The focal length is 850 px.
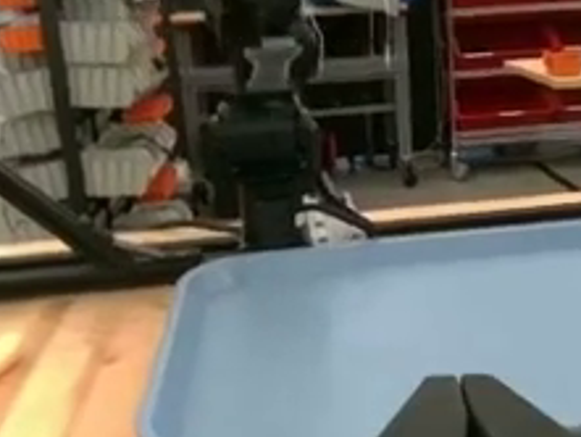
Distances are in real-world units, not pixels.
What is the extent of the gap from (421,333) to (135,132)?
256.9 cm

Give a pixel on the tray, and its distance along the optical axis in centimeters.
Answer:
(464, 322), 58.3 centimeters

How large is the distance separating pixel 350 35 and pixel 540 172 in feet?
3.62

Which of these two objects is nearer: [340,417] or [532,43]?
[340,417]

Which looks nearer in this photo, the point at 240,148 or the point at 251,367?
the point at 251,367

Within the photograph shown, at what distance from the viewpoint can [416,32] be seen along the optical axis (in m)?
4.08

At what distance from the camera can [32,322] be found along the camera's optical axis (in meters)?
0.68

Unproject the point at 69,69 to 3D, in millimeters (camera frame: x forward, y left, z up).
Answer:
(2716, 674, 456)

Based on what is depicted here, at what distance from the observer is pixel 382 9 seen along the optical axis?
12.769 feet

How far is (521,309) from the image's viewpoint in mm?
597

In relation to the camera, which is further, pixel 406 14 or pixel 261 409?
pixel 406 14

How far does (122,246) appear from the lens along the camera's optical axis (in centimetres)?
74.6

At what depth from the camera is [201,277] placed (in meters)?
0.69

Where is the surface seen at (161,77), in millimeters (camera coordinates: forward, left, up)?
(3212, 465, 515)

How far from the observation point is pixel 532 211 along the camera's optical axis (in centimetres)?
80.3

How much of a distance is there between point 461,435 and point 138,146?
2.93 meters

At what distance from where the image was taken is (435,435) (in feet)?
0.27

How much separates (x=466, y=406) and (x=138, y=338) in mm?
557
